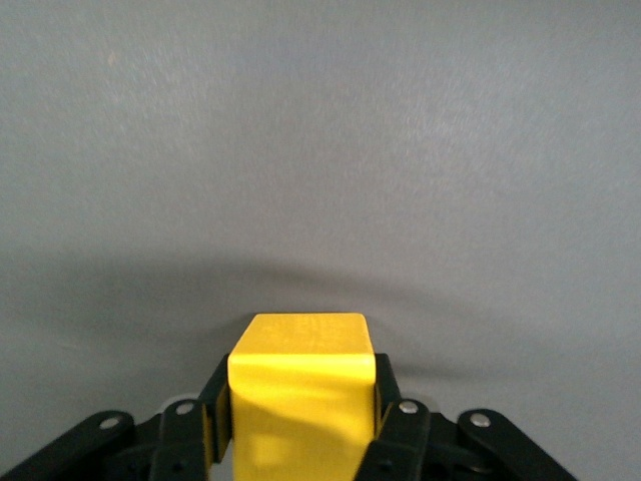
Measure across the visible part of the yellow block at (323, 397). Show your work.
True span ≈ 4.8 cm
Edge pixels: (231, 397), (374, 397)
Span in pixels = 374 - 231 = 143 px
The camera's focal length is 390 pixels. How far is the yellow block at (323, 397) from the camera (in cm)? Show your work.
Distance from the camera = focal length · true span / span in pixels = 390 · 4.8 / 143 = 13.1 cm
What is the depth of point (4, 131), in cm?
17.3
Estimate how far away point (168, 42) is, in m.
0.172
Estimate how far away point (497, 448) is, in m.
0.095
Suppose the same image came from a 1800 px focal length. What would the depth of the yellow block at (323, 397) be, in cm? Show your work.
Distance from the camera = focal length · true span / span in pixels = 1800 · 4.8 / 143 = 60.4 cm
